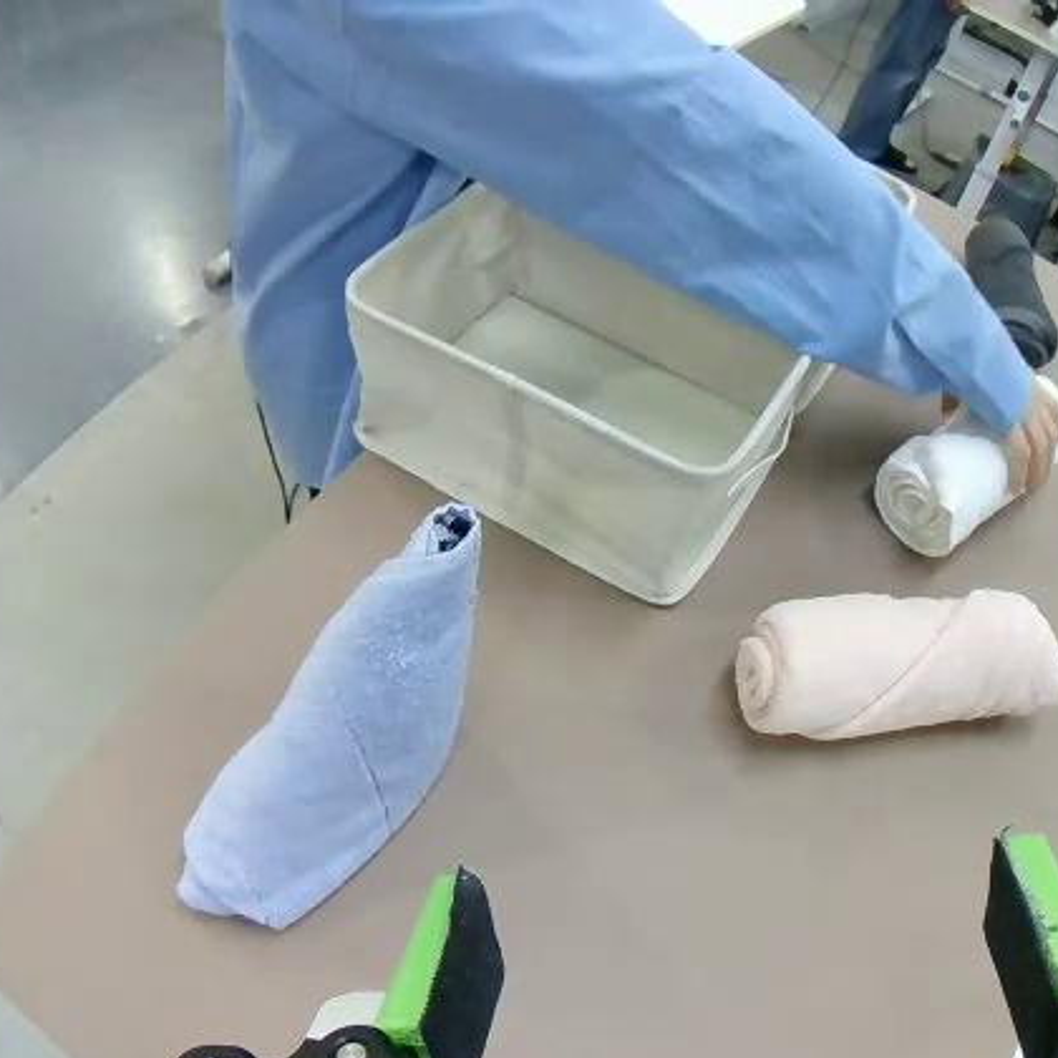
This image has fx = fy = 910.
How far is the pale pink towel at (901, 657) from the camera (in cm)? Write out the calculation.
Physical span ≈ 8.3 cm
Endpoints: (895, 597), (909, 725)
Apparent span = √((909 − 895)² + (725 − 597)²) = 129 px
Depth = focal length × physical span / apparent span = 910 × 8.3 / 129 = 58.6 cm
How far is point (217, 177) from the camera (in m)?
2.128
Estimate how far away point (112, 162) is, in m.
2.106
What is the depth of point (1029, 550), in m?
0.730
